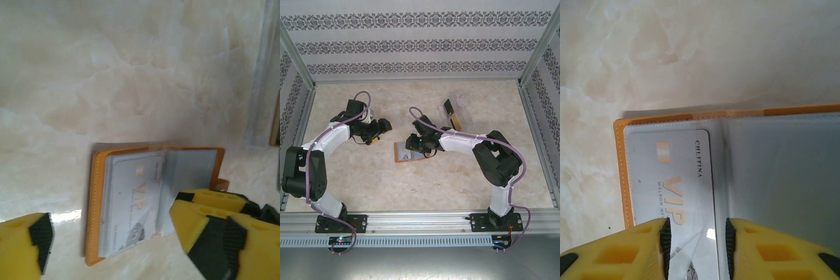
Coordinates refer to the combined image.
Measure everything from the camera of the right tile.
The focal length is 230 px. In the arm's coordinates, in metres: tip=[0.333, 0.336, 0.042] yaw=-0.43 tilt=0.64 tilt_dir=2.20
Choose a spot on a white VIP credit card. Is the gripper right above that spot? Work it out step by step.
White VIP credit card: at (685, 180)
Spot straight below the gripper: (720, 211)
Offset right in the image ≈ -0.021 m
Offset up in the image ≈ 0.011 m
Image right, in the arm's axes = (cos(yaw), sin(yaw)) = (cos(-0.43), sin(-0.43)) = (0.909, -0.417)
Image up, in the arm's axes = (-sin(yaw), cos(yaw)) = (0.417, 0.909)
Move = offset right × image right + offset up × image up = -0.021 × (0.909, -0.417) + 0.011 × (0.417, 0.909) = (-0.015, 0.019) m
New position = tip + move = (0.333, 0.336) + (-0.015, 0.019) = (0.318, 0.355) m
Length of the move = √((-0.015)² + 0.019²) = 0.024 m
Lined up (within 0.02 m)? 0.024 ≥ 0.02, so no
